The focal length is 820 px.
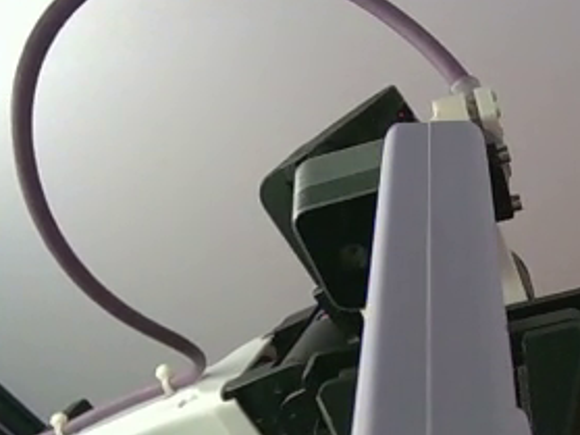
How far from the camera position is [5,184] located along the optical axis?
791 mm

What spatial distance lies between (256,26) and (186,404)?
0.393 metres

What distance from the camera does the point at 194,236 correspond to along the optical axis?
2.519ft

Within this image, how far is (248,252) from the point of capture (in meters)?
0.762

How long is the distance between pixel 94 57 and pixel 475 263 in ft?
2.296

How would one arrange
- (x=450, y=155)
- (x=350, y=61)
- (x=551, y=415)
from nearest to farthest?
(x=450, y=155)
(x=551, y=415)
(x=350, y=61)

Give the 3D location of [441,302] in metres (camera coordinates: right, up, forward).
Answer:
(0.014, -0.008, 0.076)

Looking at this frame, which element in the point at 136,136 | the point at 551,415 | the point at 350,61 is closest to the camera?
the point at 551,415

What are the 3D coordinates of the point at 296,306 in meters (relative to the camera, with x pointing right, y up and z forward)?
(0.007, -0.083, 0.765)

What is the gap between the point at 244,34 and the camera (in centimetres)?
71.3

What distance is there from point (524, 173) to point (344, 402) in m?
0.516

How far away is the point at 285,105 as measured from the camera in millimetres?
721

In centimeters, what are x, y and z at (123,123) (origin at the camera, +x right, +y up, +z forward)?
(-14.0, 7.9, 75.3)

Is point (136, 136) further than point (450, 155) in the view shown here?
Yes

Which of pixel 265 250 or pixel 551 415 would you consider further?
pixel 265 250

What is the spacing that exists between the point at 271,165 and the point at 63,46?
7.80 inches

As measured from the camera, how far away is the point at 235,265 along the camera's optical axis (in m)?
0.768

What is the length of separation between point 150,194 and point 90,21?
151 mm

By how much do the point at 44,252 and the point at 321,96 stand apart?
0.983 ft

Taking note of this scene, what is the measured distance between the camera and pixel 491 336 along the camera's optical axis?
73mm

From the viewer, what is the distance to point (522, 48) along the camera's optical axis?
0.679 metres

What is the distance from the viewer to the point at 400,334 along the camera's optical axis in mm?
74

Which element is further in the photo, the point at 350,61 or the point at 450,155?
the point at 350,61
